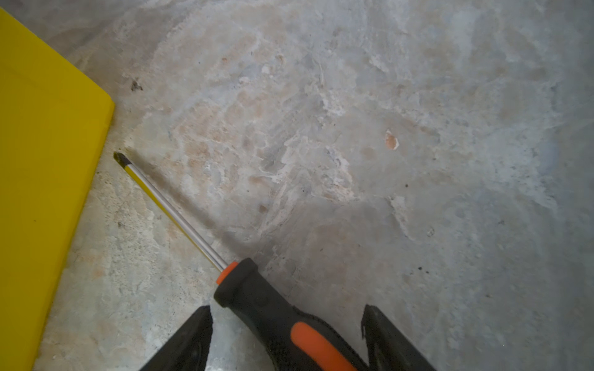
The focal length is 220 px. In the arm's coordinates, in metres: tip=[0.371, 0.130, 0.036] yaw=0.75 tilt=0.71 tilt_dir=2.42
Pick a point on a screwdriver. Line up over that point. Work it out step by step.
Screwdriver: at (257, 298)
Spot straight below the gripper: (296, 281)
Offset right in the image ~ -0.017 m
Offset up in the image ~ -0.002 m
Image right, in the arm's axes = (cos(yaw), sin(yaw)) = (cos(0.75), sin(0.75)) = (0.732, 0.682)
Image up, in the arm's axes = (-sin(yaw), cos(yaw)) = (-0.682, 0.732)
Move = offset right * image right + offset up * image up = -0.017 * (0.732, 0.682) + (-0.002) * (-0.682, 0.732) = (-0.011, -0.013) m
Goal = tip + move = (0.371, 0.130) + (-0.011, -0.013) = (0.360, 0.117) m
Distance to move = sqrt((-0.011)**2 + (-0.013)**2) = 0.017 m
Already lined up (within 0.02 m)? 0.017 < 0.02, so yes
